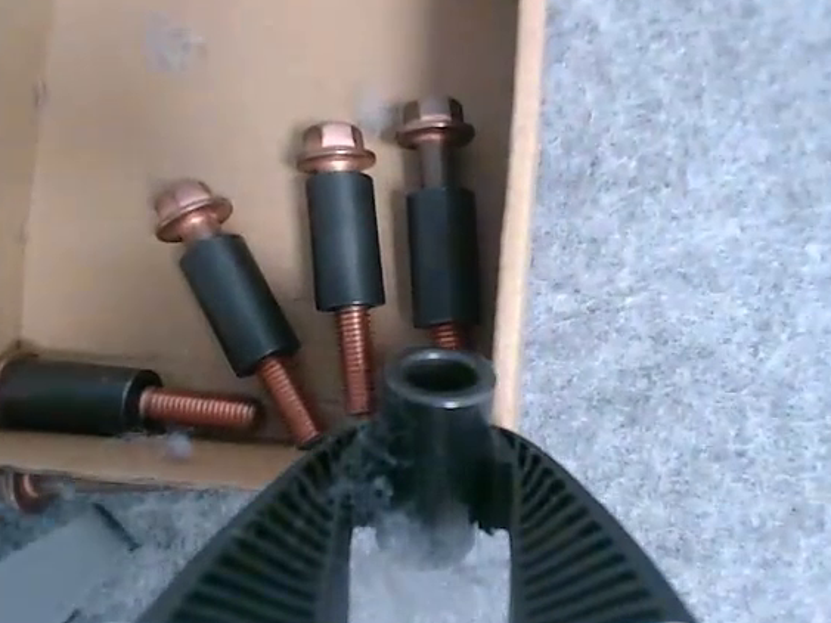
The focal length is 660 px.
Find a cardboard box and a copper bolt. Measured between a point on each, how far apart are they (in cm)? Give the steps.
Cardboard box: at (133, 74), depth ~ 19.3 cm
Copper bolt: at (434, 129), depth ~ 16.9 cm
Gap across the image ~ 9.1 cm
Depth gap = 19.3 - 16.9 = 2.4 cm
Distance = sqrt(gap across the image**2 + depth gap**2) = sqrt(9.1**2 + 2.4**2) = 9.4 cm
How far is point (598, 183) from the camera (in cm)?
18.0
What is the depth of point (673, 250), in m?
0.177
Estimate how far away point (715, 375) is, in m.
0.173
